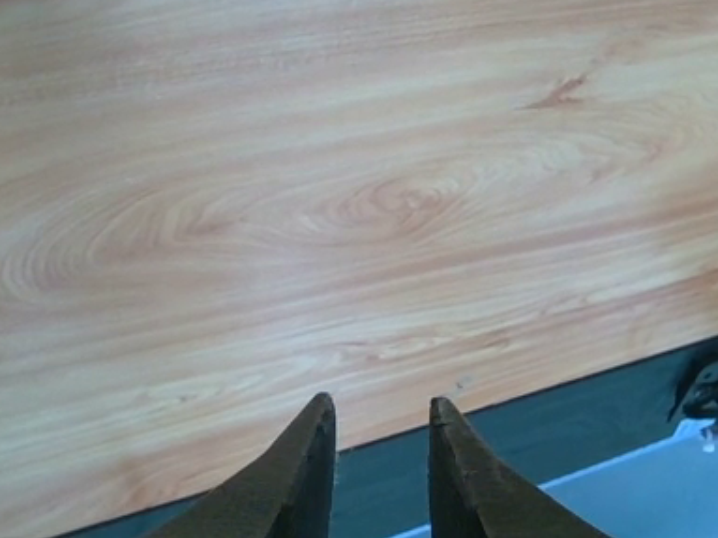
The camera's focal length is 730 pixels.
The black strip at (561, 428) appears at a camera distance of 46.5 centimetres.
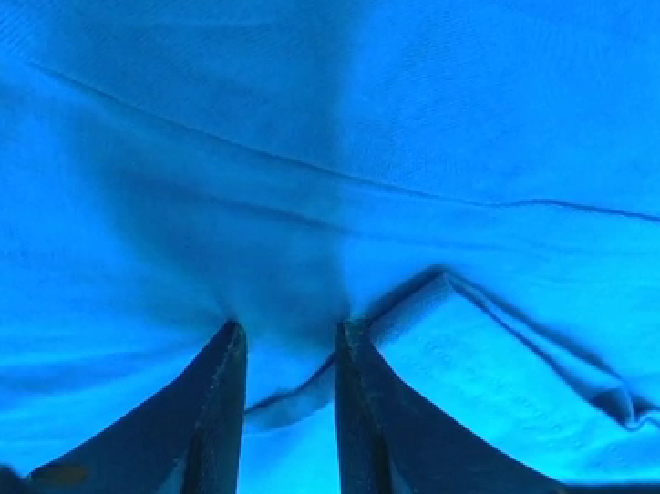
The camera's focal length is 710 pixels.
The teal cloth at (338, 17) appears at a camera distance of 9.5 centimetres.
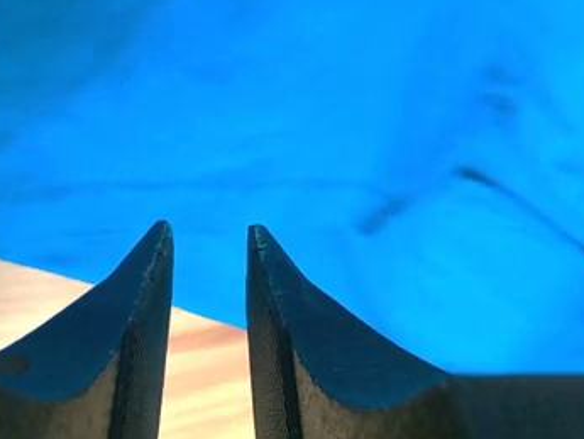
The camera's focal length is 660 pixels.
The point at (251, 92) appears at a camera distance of 21.2 centimetres.
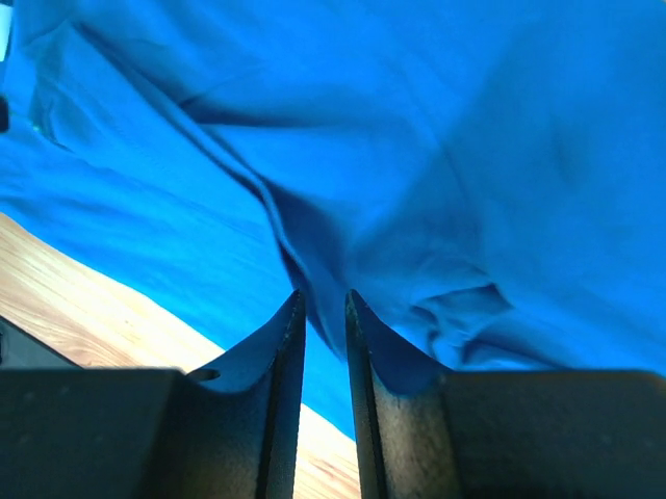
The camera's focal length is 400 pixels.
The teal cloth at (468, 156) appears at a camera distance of 12.9 centimetres.
